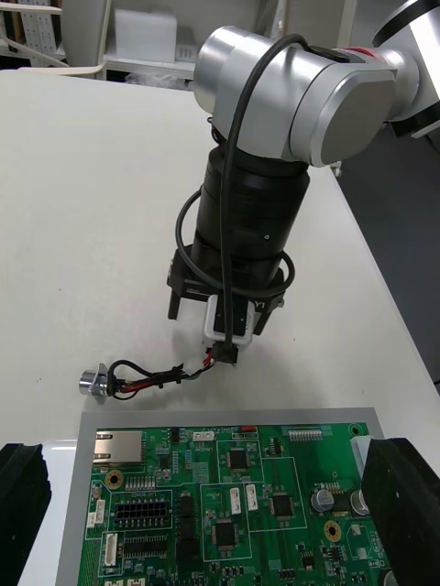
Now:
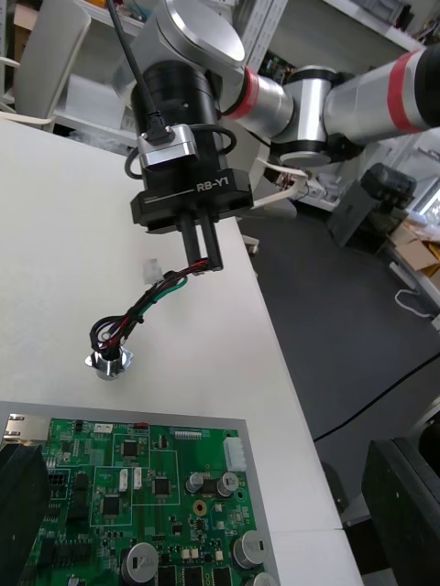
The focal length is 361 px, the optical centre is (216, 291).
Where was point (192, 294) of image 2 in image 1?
hidden
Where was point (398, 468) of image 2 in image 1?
on the gripper
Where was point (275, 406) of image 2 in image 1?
[391, 362]
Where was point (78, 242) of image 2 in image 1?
[148, 198]
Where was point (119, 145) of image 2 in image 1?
[176, 79]
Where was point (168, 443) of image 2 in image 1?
[282, 448]
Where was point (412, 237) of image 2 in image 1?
out of view
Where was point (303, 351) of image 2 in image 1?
[402, 280]
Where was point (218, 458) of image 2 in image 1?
[347, 462]
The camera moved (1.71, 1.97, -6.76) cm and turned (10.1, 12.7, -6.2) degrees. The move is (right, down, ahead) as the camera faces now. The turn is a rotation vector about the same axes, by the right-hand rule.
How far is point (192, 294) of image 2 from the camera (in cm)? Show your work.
Match in image 1: hidden, so can't triangulate
Depth by eye ~ 65.9 cm
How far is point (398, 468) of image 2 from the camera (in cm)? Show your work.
Match in image 1: it moves with the camera, so can't triangulate
Depth by eye ~ 9.0 cm
